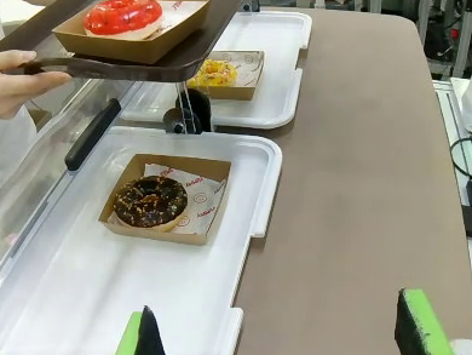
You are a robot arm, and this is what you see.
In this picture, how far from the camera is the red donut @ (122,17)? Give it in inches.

18.3 inches

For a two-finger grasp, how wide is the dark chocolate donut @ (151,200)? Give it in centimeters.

9.0 centimeters

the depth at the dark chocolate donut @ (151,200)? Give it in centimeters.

54.2 centimeters

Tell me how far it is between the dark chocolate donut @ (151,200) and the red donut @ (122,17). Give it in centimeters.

22.5 centimeters

